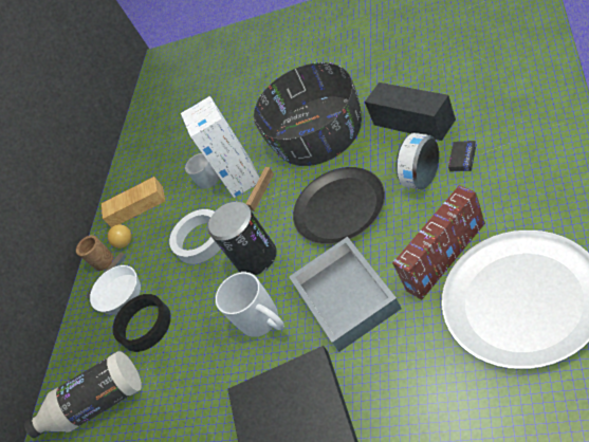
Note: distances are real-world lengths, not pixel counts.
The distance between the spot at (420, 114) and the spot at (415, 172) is 12.8 cm.
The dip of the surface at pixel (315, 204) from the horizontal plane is 0°.
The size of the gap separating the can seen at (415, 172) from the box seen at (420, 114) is 3.9 cm.
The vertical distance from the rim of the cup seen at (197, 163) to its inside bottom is 4.1 cm.
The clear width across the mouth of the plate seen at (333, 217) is 15.6 cm.
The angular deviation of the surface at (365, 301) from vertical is 90°.
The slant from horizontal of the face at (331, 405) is 0°.
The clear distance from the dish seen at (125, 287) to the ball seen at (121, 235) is 5.1 cm.
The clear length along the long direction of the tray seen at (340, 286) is 12.8 cm.
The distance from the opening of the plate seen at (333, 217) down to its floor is 0.9 cm.
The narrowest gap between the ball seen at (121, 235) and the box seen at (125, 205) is 3.5 cm.
